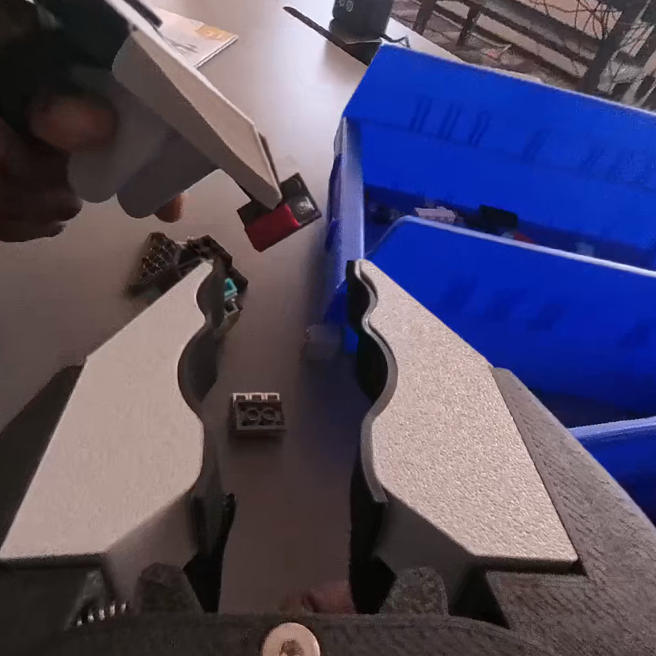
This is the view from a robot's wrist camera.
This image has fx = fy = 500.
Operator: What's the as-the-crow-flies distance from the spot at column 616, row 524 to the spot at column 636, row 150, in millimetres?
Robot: 407 millimetres
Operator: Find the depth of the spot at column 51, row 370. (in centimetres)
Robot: 22.9 centimetres
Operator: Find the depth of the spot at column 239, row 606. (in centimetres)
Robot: 18.8 centimetres
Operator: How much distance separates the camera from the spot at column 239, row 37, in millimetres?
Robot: 555 millimetres
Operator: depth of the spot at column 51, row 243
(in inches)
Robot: 11.0 inches
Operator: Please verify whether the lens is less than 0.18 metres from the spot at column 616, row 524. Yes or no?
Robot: yes
